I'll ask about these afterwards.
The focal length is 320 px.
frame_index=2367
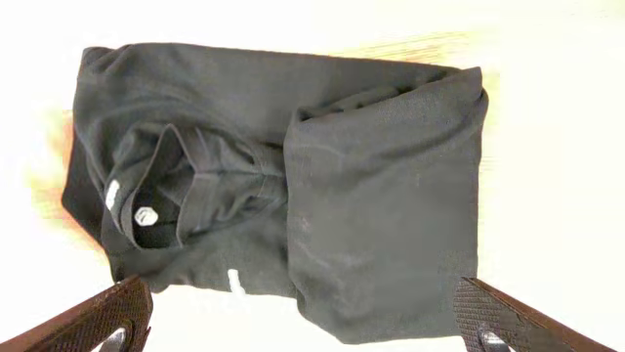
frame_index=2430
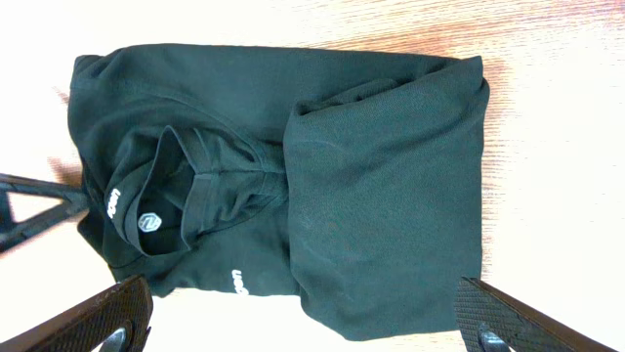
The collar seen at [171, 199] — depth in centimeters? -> 26.6 centimetres
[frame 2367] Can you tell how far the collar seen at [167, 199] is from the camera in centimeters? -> 27.6 centimetres
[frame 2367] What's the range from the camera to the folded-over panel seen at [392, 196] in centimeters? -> 22.8 centimetres
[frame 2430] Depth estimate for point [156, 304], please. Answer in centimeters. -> 33.1 centimetres
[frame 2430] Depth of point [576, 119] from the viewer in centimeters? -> 20.5 centimetres
